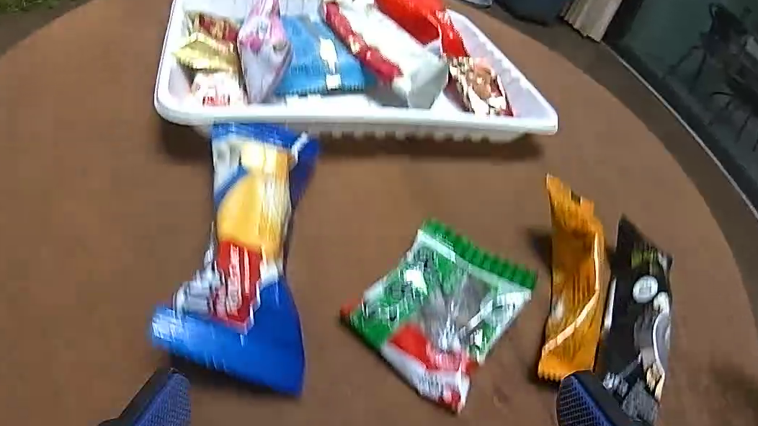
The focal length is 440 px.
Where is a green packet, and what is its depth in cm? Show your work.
Location: (441, 310)
Endpoints: (386, 276), (493, 343)
Apparent span = √((493 − 386)² + (343 − 276)²) = 126 px
Physical span ≈ 6.5 cm
Distance = focal length × physical span ÷ apparent span = 440 × 6.5 ÷ 126 = 22.7 cm
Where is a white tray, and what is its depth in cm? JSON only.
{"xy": [333, 115], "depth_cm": 26.8}
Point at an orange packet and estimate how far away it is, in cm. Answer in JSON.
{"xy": [581, 271], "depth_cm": 23.5}
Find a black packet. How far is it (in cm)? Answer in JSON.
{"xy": [637, 320], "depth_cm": 21.5}
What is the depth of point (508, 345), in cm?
23.4
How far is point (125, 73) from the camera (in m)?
0.297
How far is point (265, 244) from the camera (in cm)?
19.3
